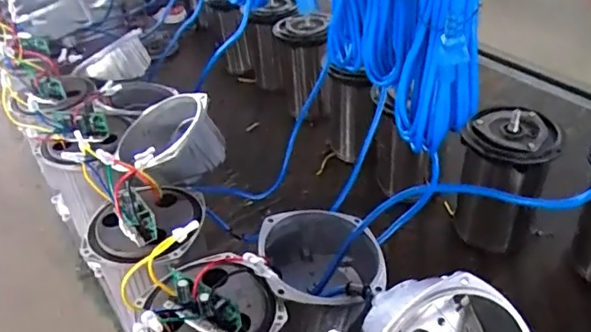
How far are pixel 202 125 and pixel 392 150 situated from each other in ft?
1.367

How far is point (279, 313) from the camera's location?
0.503 meters

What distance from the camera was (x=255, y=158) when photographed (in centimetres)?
110.4

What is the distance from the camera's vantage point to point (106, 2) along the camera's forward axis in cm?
199.3

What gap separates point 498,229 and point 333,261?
0.357 m

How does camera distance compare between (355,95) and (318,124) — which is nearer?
(355,95)

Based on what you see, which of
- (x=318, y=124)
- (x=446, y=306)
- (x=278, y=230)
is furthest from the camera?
(x=318, y=124)

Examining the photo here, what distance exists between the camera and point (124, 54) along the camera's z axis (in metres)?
0.948

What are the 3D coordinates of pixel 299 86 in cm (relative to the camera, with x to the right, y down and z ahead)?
(0.9, -17.5, 116.0)

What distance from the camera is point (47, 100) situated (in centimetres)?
85.7

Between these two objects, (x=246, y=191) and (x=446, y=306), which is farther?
(x=246, y=191)

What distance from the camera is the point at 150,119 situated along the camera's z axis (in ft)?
2.491

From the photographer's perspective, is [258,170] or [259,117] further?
[259,117]

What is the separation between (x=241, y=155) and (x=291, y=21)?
30.1 centimetres

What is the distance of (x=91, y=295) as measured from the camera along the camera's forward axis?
1.950 meters

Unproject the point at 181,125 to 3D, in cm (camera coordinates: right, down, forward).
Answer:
(-16.1, -5.8, 74.4)

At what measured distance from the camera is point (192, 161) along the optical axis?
0.650 meters

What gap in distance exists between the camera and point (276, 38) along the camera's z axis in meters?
1.156

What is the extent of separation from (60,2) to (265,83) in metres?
0.565

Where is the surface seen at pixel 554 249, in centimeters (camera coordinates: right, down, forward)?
(41.7, 13.5, 84.7)

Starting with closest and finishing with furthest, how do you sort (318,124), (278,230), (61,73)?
(278,230) → (61,73) → (318,124)

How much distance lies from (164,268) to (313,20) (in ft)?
2.474

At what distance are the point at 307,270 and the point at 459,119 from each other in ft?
0.816
